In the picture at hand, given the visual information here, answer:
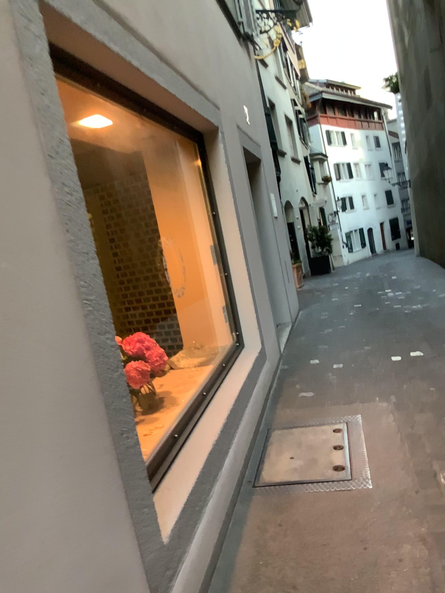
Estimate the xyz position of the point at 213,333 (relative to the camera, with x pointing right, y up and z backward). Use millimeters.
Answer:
(-65, -348, -3918)

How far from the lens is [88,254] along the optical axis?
1420 millimetres

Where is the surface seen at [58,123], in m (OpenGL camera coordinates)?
(-0.46, 0.47, -1.37)

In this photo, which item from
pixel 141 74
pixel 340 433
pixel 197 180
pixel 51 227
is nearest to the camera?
pixel 51 227

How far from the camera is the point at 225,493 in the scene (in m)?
2.28

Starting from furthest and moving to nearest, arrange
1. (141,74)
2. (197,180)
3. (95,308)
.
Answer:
(197,180) → (141,74) → (95,308)

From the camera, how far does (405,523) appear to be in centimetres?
203

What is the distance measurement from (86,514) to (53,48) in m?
1.48

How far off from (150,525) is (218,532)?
2.41 feet

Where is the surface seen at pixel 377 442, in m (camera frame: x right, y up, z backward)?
(0.87, -0.85, -2.74)

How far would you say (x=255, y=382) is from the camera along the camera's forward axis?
341 cm

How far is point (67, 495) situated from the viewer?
1.13 m

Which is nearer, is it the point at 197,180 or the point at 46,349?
the point at 46,349

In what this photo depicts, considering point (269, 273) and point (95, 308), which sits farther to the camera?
point (269, 273)

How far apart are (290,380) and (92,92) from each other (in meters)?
2.84

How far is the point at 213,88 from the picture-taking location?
3.81 meters

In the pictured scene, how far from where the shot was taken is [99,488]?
1.27 meters

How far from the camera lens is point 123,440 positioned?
1445mm

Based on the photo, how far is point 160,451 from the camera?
217cm

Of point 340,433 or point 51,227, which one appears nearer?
point 51,227

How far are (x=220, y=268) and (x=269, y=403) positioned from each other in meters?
1.10

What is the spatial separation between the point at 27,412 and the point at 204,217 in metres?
2.92

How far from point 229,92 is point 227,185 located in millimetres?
1155
